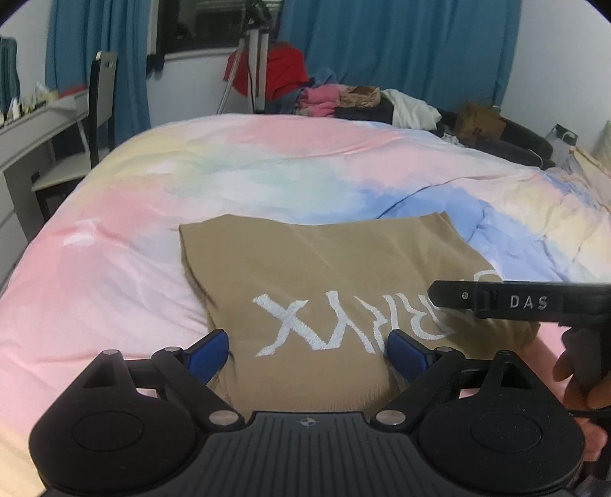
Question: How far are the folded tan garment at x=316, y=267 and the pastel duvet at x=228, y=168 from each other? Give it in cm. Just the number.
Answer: 28.3

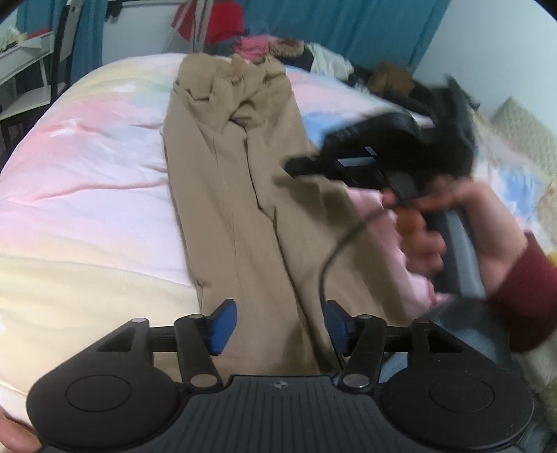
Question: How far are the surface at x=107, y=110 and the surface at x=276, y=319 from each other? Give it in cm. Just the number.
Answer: 41.0

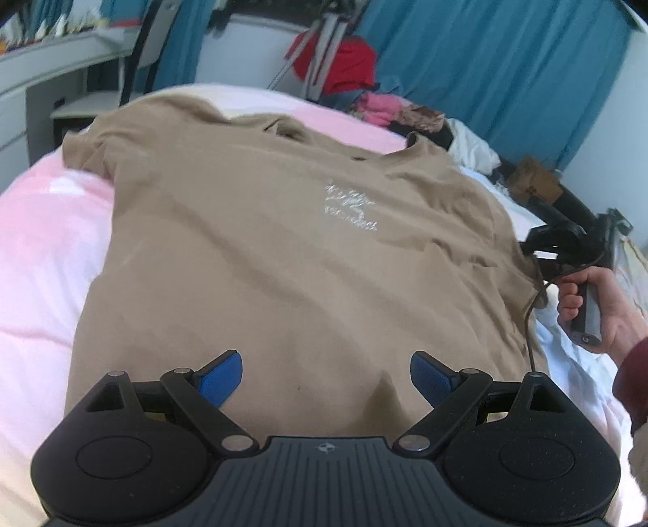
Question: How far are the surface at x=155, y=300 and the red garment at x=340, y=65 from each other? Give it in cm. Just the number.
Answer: 128.8

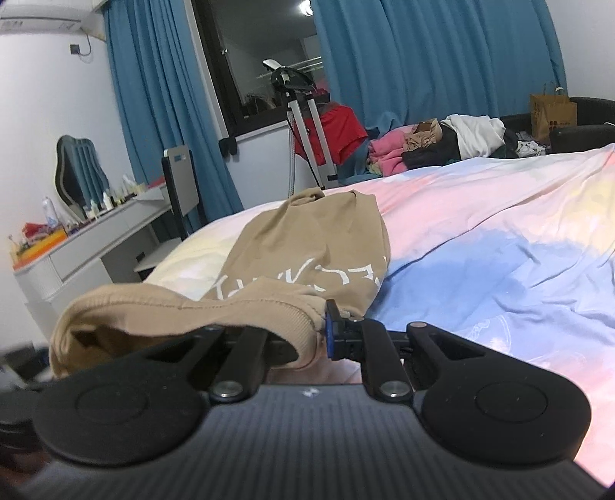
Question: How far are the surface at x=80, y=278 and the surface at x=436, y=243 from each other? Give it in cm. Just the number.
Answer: 129.5

